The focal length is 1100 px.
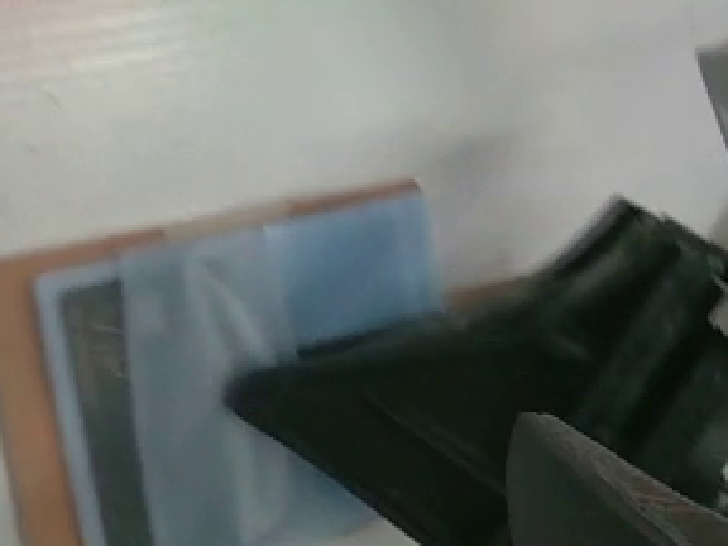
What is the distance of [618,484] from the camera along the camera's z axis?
0.113 m

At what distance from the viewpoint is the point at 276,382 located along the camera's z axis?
0.966 feet

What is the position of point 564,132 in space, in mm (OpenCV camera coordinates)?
(76, -54, 432)

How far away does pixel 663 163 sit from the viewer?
1.580ft

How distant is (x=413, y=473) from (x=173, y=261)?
0.285ft

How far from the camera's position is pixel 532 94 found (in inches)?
16.52

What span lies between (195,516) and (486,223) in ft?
0.514

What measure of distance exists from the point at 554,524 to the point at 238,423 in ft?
0.652

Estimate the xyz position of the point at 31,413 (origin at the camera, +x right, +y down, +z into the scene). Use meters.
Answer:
(-0.084, 0.035, 0.269)

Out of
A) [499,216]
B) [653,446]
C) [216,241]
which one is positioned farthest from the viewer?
[499,216]

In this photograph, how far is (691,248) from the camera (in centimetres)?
26.2

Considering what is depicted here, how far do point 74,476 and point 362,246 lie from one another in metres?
0.121

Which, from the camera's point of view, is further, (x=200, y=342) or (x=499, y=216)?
(x=499, y=216)

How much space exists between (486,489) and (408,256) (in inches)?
4.03

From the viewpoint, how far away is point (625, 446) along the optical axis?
268mm

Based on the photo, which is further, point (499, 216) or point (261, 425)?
point (499, 216)

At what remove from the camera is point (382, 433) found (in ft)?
0.943

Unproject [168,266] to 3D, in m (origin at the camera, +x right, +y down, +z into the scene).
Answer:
(-0.054, -0.002, 0.299)

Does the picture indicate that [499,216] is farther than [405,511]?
Yes

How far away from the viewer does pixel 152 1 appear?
0.301m

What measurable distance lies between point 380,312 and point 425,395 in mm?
72

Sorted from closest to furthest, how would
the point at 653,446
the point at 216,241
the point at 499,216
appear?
the point at 653,446, the point at 216,241, the point at 499,216

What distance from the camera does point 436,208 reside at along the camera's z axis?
14.91 inches
